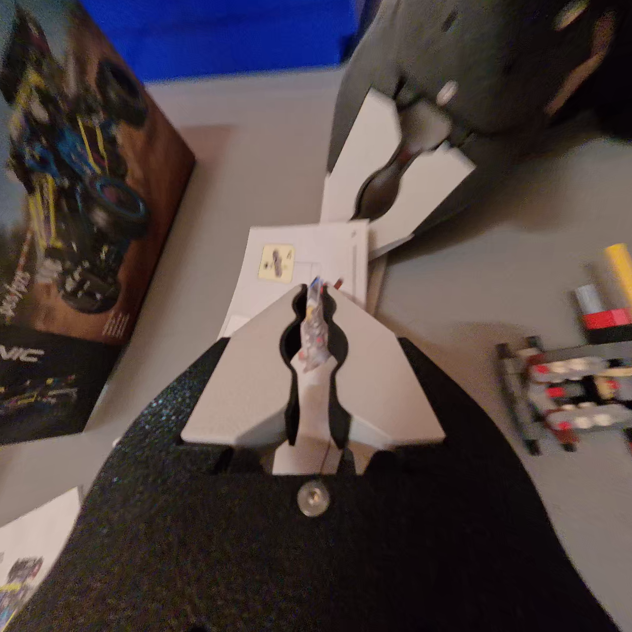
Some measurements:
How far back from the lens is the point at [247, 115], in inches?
10.4 in
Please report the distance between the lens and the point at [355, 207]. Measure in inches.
5.9 in
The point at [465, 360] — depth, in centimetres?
15.9 cm
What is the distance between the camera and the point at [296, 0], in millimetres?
214 mm
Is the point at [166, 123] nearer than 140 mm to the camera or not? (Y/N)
N
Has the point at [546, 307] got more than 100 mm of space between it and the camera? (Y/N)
Y
